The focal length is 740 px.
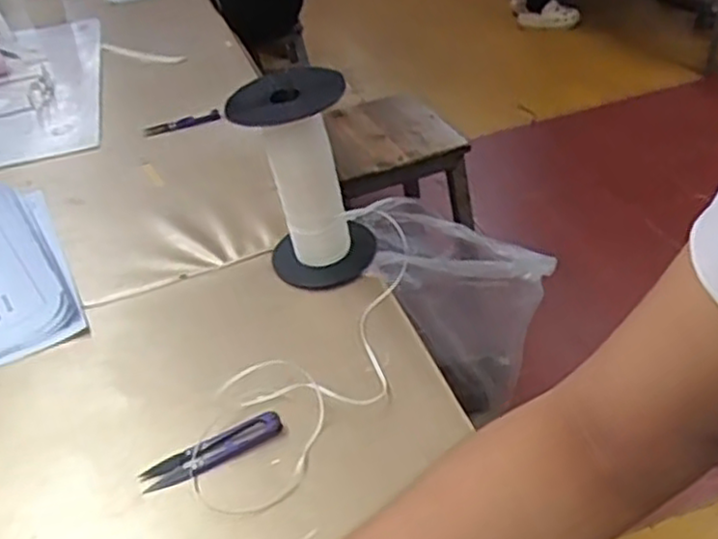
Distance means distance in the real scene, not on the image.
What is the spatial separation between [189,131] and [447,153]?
1.637 feet

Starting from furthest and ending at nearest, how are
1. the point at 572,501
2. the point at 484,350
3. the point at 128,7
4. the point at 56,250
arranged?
the point at 128,7, the point at 484,350, the point at 56,250, the point at 572,501

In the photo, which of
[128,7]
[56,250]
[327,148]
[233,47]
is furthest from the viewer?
[128,7]

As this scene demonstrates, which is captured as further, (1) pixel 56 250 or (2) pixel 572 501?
(1) pixel 56 250

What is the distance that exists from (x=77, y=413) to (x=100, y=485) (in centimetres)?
8.0

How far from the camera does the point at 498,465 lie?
35.8cm

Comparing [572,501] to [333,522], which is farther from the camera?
[333,522]

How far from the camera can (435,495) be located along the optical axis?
35.5 centimetres

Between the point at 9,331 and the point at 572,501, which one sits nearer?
the point at 572,501

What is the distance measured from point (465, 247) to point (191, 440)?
1.302 feet

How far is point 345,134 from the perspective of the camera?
1.291 meters

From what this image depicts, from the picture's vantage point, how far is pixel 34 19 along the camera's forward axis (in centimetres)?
136.1

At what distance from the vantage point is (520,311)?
730mm

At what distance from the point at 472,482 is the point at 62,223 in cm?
59.5

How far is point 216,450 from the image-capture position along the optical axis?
51.4 centimetres

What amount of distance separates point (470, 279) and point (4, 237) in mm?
478

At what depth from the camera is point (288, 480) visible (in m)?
0.491

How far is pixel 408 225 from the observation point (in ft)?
2.608

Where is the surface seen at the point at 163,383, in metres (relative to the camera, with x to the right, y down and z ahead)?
(-0.153, 0.090, 0.577)

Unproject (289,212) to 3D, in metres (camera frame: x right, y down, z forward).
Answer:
(-0.060, -0.049, 0.645)

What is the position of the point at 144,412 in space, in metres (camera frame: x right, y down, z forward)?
(-0.161, 0.107, 0.551)

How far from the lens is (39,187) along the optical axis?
2.761 feet

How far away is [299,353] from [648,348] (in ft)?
1.005
